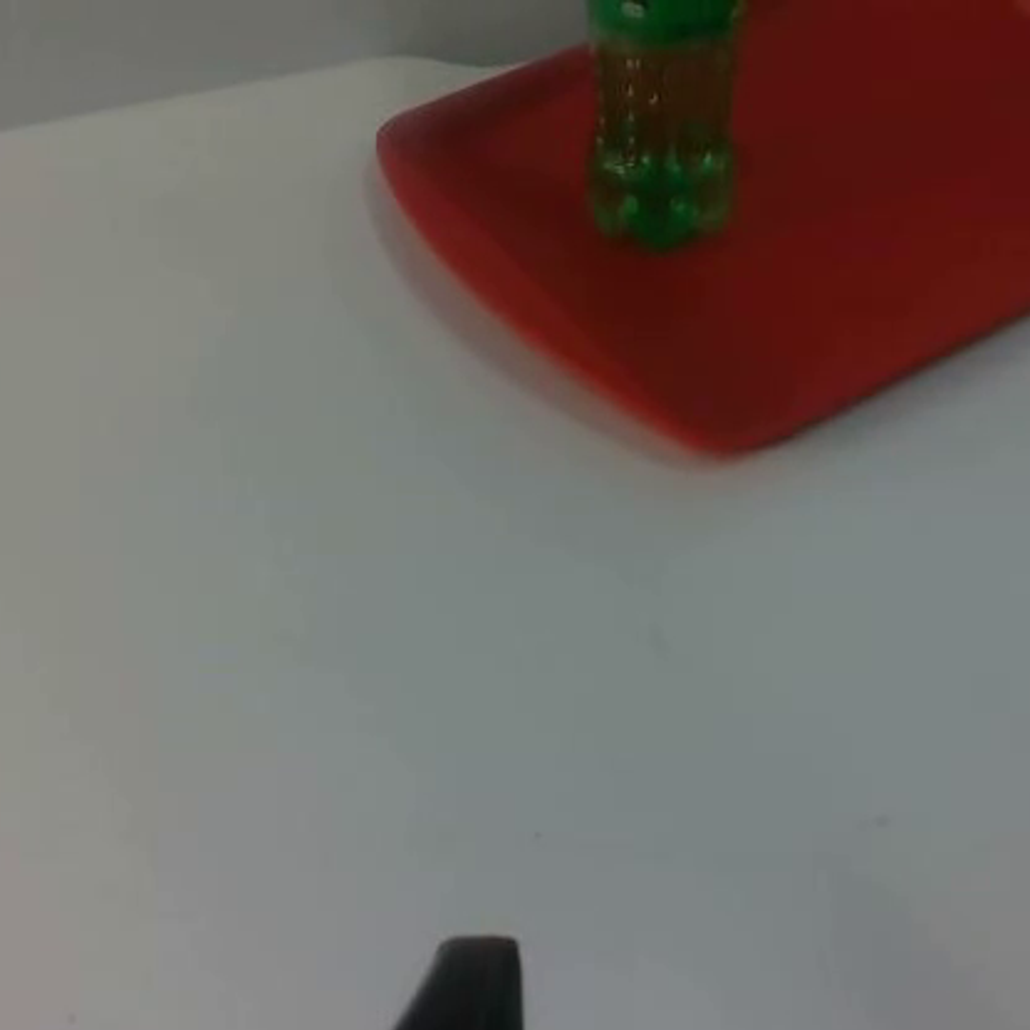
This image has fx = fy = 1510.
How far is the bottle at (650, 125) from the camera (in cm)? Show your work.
Actual span ≈ 5.2 cm
Opposite edges: (597, 125), (729, 125)
Span in pixels = 729 − 597 = 132 px
Distance = focal length × actual span ÷ span in pixels = 1510 × 5.2 ÷ 132 = 59.5 cm
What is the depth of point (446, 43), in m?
0.746
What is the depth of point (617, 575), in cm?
52.8
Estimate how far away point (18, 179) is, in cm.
68.1
